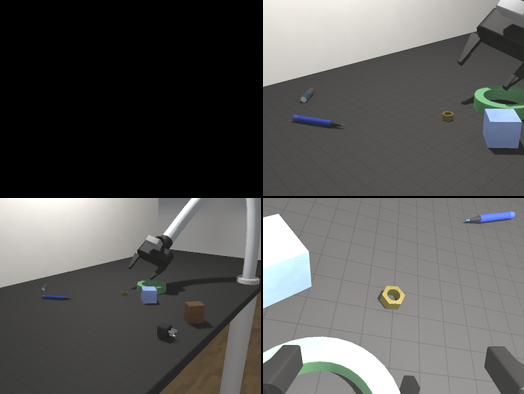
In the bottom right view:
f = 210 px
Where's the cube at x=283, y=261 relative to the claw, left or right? left
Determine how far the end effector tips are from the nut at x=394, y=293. approximately 10.4 centimeters
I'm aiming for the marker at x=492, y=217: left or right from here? right
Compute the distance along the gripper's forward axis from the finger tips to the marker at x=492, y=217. approximately 25.3 centimeters
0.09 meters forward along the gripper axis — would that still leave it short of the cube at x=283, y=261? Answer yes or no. no
